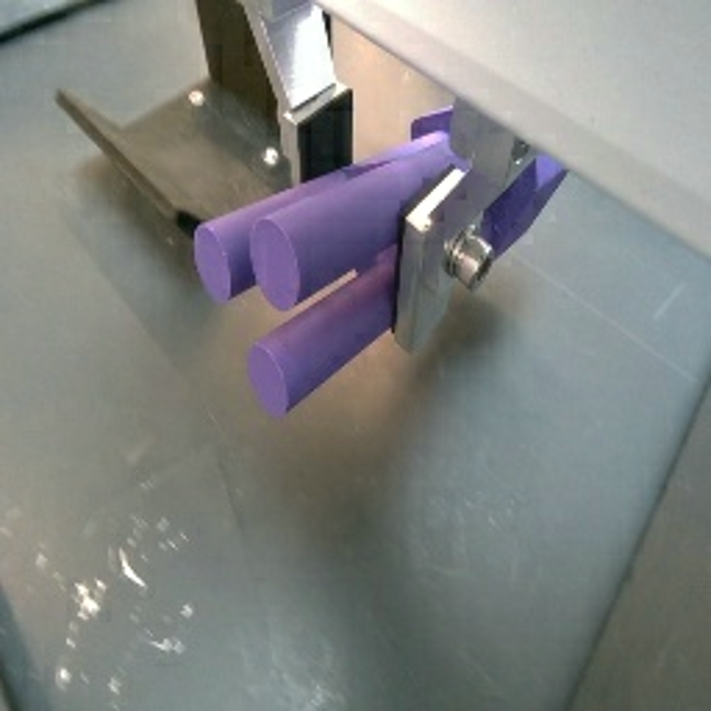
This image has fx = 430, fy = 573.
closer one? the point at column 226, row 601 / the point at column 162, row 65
The point at column 226, row 601
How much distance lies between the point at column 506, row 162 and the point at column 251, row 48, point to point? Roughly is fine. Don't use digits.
Twenty-one centimetres
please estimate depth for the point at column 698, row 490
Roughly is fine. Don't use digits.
Fifteen centimetres
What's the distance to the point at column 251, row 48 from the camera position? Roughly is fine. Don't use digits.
Twenty-six centimetres
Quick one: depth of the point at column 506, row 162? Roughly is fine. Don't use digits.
Eleven centimetres
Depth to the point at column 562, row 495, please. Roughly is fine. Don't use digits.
Seventeen centimetres
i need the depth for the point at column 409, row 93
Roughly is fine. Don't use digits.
Thirty-one centimetres
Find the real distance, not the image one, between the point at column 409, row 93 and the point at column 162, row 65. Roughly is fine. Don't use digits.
Nineteen centimetres
